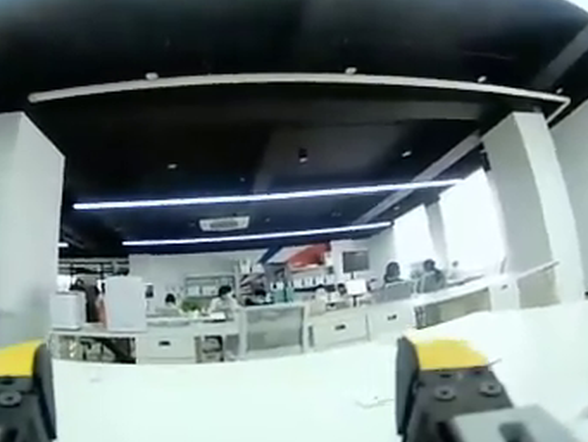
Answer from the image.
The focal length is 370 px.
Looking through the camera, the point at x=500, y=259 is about 4.845 m away.
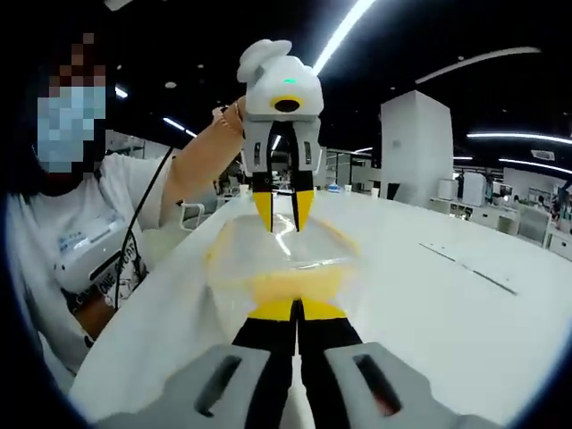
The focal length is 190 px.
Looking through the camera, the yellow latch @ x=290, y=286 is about 0.131 m away.
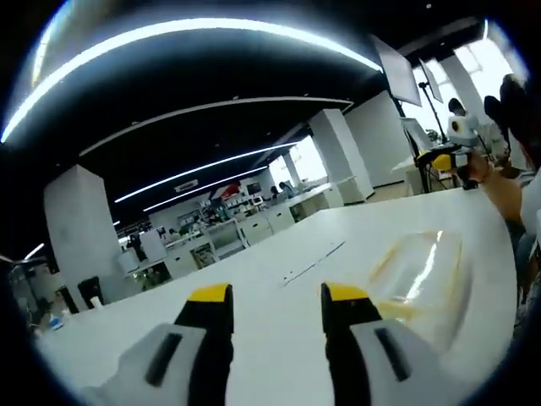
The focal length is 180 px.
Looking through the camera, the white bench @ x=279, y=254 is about 0.768 m away.
